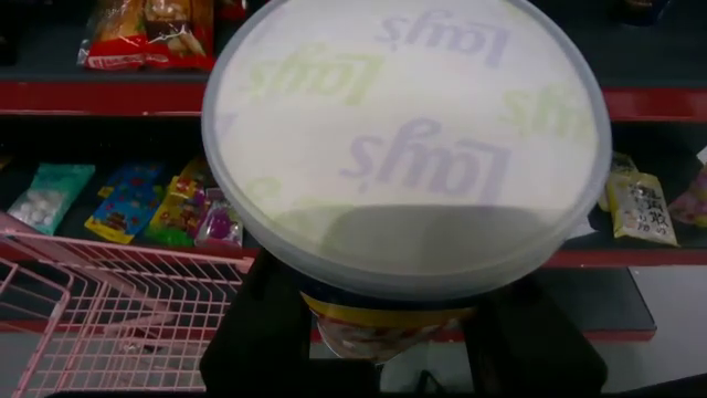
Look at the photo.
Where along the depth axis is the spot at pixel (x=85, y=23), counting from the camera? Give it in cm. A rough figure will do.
52
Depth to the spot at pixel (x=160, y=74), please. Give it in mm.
444
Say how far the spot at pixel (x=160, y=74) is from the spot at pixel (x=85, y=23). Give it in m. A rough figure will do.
0.20
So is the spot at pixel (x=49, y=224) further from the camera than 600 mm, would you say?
Yes
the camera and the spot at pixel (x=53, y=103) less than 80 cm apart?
Yes
